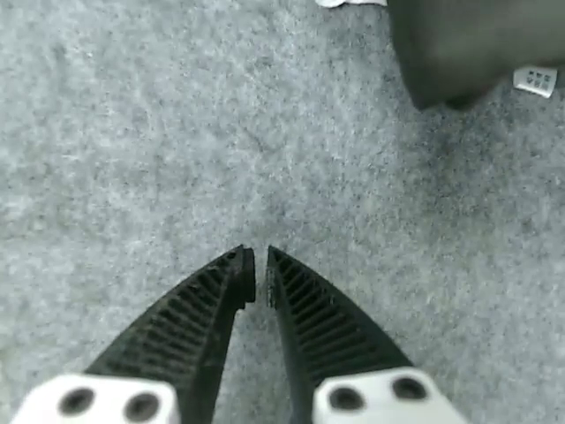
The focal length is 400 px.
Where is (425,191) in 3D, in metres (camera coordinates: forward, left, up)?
(0.146, -0.054, 0.005)

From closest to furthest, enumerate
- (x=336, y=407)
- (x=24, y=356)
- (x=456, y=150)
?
(x=336, y=407) → (x=24, y=356) → (x=456, y=150)

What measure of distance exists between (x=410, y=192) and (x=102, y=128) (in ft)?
0.352

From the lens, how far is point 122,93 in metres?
0.131

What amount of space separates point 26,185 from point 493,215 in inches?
6.35

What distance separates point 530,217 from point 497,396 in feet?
0.221

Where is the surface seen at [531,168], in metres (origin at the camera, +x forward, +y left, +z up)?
(0.152, -0.096, 0.014)

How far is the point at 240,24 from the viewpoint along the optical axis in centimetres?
13.7

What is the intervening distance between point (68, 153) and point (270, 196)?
66 mm

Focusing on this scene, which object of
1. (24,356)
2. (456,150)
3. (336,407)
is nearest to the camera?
(336,407)

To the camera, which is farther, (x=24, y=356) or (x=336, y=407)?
(x=24, y=356)

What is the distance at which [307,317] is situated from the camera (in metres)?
0.102

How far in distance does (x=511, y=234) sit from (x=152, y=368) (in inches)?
5.26

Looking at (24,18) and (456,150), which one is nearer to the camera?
(24,18)

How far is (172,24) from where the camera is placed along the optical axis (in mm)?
134

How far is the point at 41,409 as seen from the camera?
0.070 m

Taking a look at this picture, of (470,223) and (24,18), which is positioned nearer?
(24,18)

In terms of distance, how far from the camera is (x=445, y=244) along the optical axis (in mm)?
146

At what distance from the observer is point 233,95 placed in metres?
0.136

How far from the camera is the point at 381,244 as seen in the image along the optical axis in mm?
143

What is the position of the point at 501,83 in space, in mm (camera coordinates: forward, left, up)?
(151, -84, 46)

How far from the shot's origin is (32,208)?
0.127 m
